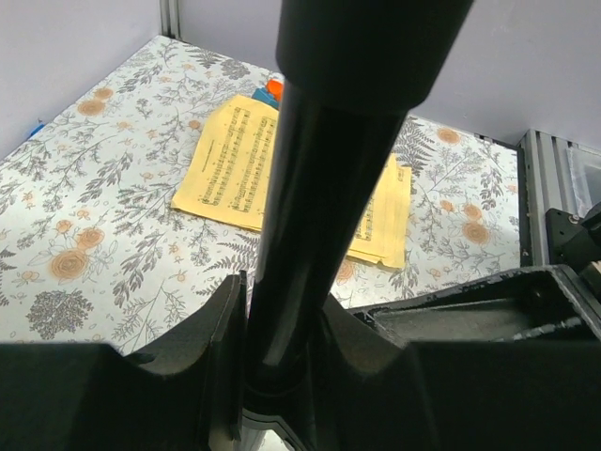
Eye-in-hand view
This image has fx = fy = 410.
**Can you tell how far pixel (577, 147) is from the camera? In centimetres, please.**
around 75.9 centimetres

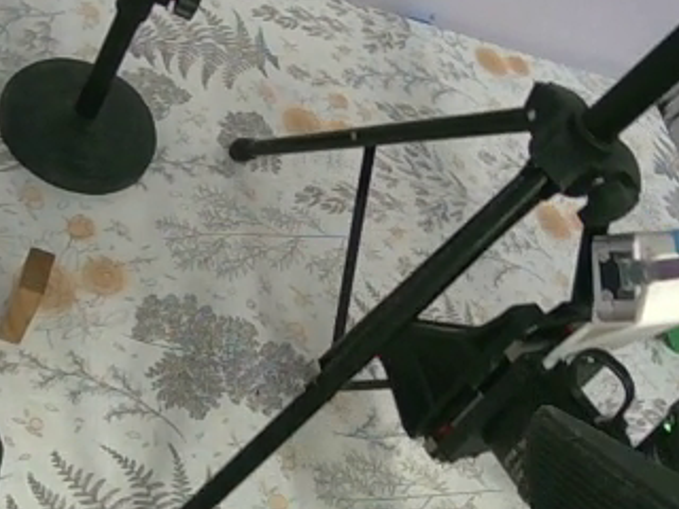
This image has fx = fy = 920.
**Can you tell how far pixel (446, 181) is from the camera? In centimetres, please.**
around 82.5 centimetres

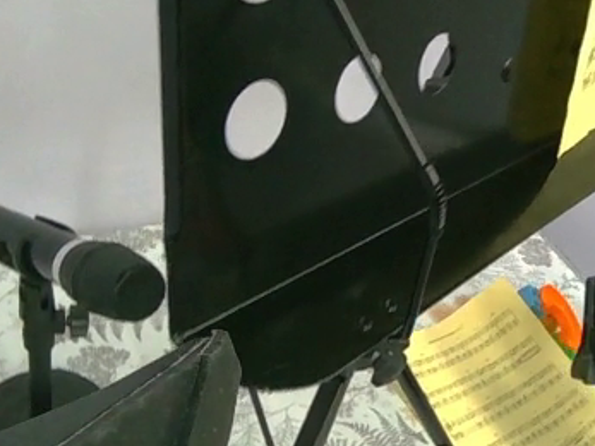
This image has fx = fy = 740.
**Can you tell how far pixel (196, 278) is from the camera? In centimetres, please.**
around 21.1 centimetres

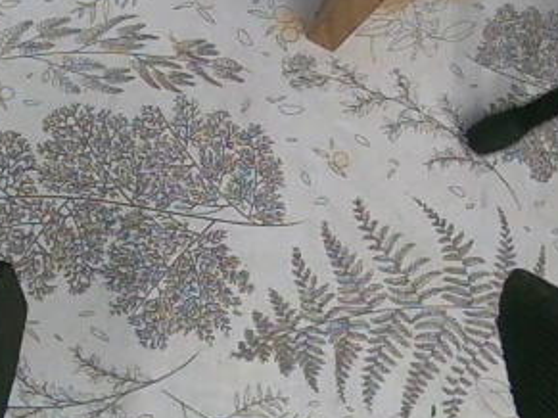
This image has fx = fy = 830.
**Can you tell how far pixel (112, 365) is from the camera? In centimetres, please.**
around 33.5 centimetres

